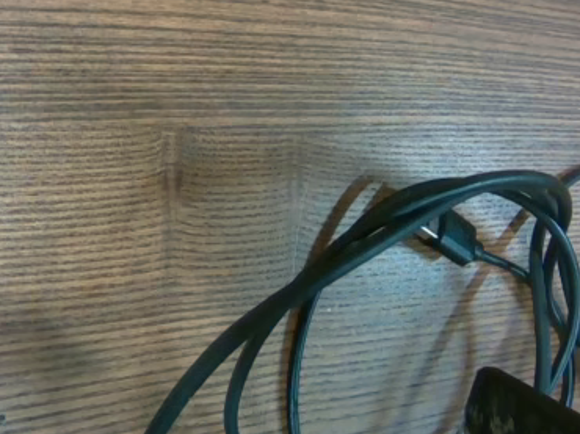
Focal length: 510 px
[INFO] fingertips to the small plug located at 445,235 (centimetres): 9.9
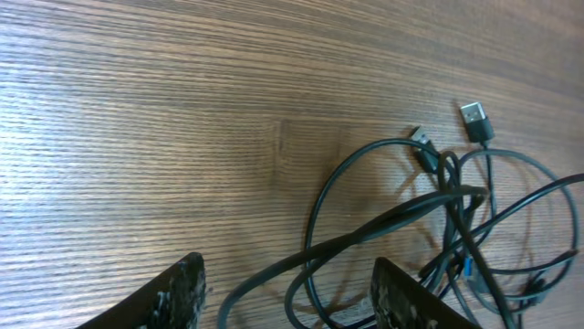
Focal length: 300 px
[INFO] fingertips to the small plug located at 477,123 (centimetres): 18.9
